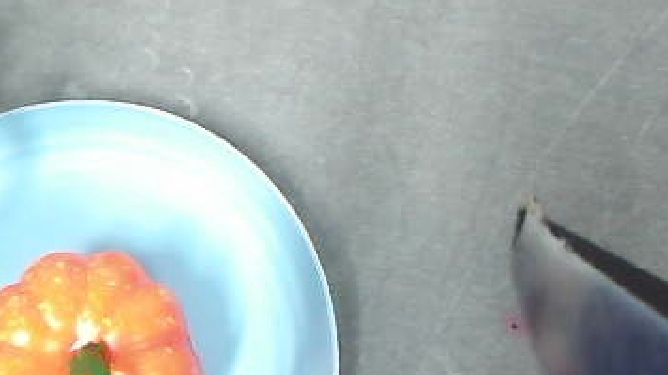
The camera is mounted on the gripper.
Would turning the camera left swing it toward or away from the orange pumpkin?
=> Toward.
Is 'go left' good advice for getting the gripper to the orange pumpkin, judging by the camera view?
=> Yes.
